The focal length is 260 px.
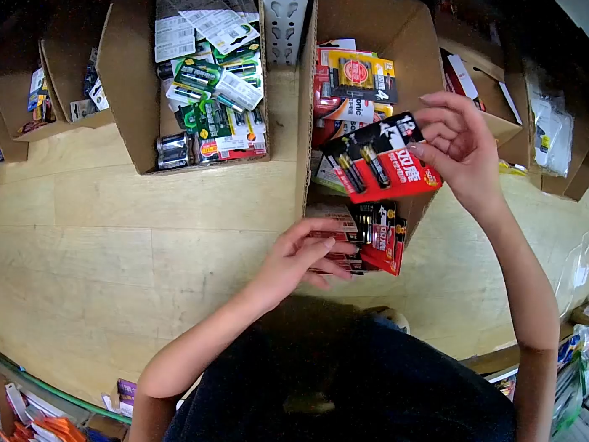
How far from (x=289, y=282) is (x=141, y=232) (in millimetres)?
353

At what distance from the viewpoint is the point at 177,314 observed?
0.46 meters

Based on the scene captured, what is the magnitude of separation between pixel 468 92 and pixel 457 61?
0.232ft

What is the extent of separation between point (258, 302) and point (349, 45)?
0.42m

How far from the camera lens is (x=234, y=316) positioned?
0.24 metres

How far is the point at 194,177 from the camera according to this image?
0.44m

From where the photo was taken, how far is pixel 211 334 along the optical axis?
0.801 ft

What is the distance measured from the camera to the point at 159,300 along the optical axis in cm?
45.5

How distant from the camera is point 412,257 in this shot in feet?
1.58

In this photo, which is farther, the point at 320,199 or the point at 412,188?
the point at 320,199

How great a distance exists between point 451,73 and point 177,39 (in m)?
0.48

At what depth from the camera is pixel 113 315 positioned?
0.45 m

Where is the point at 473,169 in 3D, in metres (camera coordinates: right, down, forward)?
(0.150, -0.046, 0.177)

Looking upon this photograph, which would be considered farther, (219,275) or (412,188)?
(219,275)

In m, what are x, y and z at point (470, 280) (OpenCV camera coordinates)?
(0.447, 0.141, 0.531)

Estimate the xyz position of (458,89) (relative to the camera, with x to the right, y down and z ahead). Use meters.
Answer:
(0.281, -0.232, 0.339)

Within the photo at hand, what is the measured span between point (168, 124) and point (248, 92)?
0.16 metres

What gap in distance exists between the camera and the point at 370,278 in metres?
0.47

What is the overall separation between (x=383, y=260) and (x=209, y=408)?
19.19 inches

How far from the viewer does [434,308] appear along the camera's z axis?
0.53 metres
